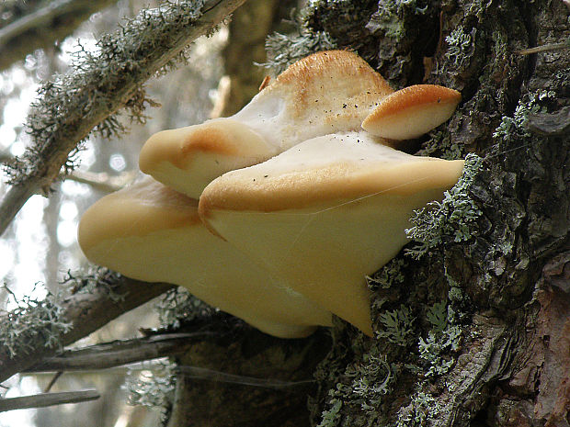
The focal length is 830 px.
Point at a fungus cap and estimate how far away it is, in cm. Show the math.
Pixel: (327, 213)
Edges: (215, 231), (458, 178)
Apparent span = sqrt((458 - 215)**2 + (231 - 178)**2) = 249 px
Actual span ~ 9.1 cm
Distance from the camera = focal length * actual span / apparent span = 830 * 9.1 / 249 = 30.3 cm
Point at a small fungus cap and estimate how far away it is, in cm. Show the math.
Pixel: (412, 111)
Edges: (362, 128), (461, 95)
Apparent span = sqrt((461 - 362)**2 + (128 - 95)**2) = 104 px
Actual span ~ 4.1 cm
Distance from the camera = focal length * actual span / apparent span = 830 * 4.1 / 104 = 32.7 cm
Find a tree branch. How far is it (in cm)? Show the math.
Pixel: (119, 352)
Edges: (26, 370), (210, 333)
Apparent span = sqrt((210 - 26)**2 + (370 - 333)**2) = 188 px
Actual span ~ 9.7 cm
Distance from the camera = focal length * actual span / apparent span = 830 * 9.7 / 188 = 42.8 cm
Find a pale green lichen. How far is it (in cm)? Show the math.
Pixel: (447, 214)
Edges: (414, 257), (482, 160)
Apparent span = sqrt((482 - 414)**2 + (257 - 160)**2) = 118 px
Actual span ~ 4.4 cm
Distance from the camera = focal length * actual span / apparent span = 830 * 4.4 / 118 = 30.9 cm
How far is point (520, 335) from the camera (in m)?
0.299
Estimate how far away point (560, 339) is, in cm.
29.1
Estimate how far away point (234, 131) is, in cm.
33.9
